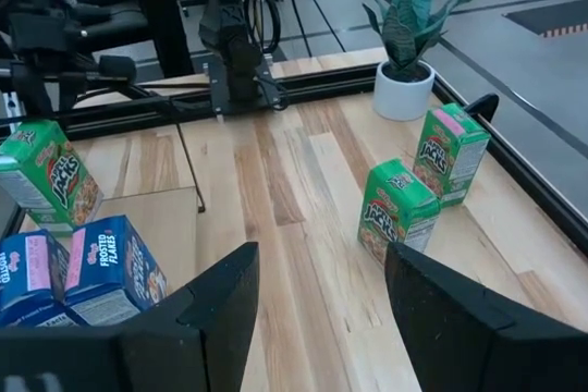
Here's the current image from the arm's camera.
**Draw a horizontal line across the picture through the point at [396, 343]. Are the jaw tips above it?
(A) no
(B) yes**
B

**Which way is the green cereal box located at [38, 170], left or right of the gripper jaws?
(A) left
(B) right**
A

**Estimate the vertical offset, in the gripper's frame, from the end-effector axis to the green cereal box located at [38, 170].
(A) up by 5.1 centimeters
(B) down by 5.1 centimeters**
B

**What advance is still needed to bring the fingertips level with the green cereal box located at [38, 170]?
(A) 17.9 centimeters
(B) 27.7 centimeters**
B

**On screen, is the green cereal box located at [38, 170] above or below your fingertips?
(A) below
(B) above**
B

